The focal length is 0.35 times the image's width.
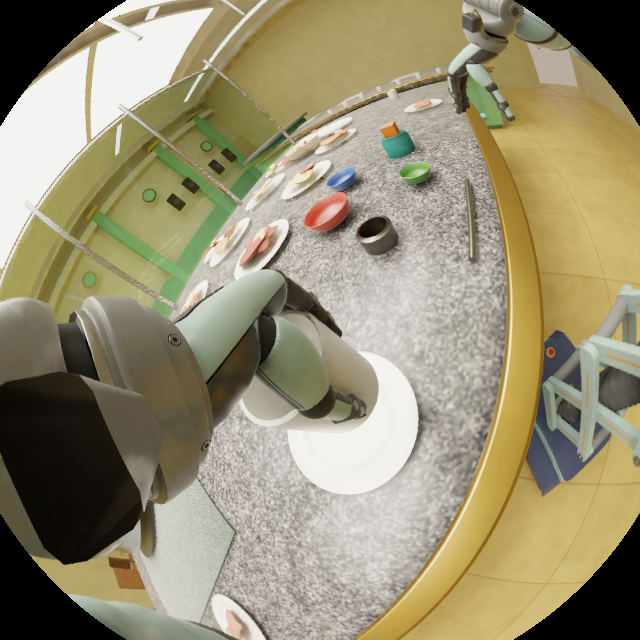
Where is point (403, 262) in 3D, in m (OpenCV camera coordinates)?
(0.193, -0.133, 0.485)

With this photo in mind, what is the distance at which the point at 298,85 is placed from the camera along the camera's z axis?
12.188ft

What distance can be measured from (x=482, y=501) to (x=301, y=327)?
335mm

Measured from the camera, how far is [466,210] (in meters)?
0.43

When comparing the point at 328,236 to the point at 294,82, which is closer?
the point at 328,236

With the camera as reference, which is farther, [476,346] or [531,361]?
[476,346]

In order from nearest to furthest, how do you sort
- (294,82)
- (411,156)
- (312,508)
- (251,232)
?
1. (312,508)
2. (411,156)
3. (251,232)
4. (294,82)

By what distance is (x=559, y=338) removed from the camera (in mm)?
654

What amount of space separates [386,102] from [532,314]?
2.37m

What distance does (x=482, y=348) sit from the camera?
11.98 inches

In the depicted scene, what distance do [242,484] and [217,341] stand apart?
60.4 centimetres

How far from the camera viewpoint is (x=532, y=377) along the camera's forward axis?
21.1 cm

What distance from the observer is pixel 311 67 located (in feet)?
10.17

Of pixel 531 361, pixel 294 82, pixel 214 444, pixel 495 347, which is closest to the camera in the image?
pixel 531 361

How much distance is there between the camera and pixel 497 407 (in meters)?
0.23

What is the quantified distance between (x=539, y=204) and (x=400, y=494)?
2.16 m

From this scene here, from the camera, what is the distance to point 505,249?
0.31 metres

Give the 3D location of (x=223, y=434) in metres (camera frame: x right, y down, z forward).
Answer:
(-0.297, 0.352, 0.588)

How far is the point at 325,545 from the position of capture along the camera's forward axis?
276mm

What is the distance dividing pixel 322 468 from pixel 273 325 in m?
0.39

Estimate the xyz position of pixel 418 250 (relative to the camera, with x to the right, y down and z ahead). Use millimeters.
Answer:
(229, -162, 473)

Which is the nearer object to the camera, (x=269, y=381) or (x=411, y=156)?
(x=269, y=381)

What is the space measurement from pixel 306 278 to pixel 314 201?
488mm
